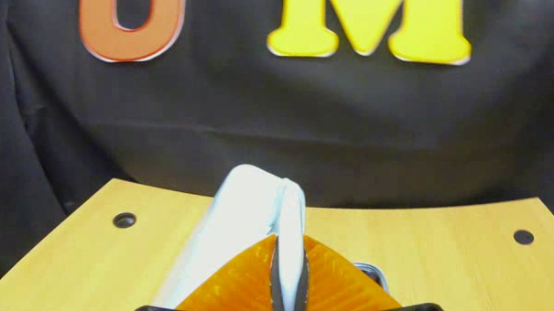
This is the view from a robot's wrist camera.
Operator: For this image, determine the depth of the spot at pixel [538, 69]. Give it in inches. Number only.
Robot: 13.9
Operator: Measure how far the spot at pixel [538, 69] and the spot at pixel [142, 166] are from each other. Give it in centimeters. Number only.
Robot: 87.6
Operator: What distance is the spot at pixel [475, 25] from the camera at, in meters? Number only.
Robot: 0.350
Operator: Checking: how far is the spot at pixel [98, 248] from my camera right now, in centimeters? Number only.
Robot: 44.6
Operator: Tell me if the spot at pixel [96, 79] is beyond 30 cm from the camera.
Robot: Yes.
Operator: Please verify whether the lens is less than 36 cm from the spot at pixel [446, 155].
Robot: No.
